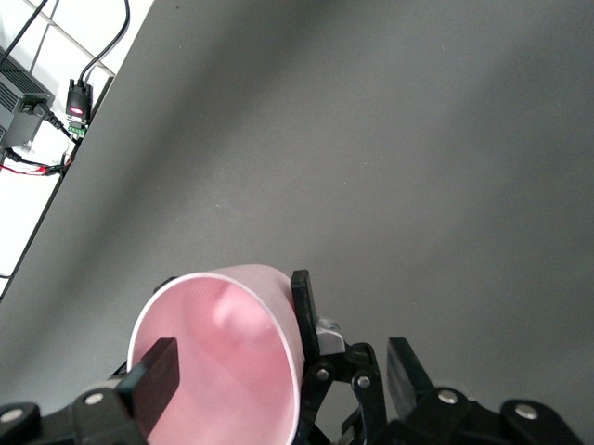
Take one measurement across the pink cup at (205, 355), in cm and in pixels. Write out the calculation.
Actual span ≈ 7.8 cm
Edges: (128, 355), (303, 355)
Span in the image = 303 - 128 = 175 px
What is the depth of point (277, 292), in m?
0.173
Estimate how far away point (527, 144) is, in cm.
46.0
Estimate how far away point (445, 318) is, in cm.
57.1
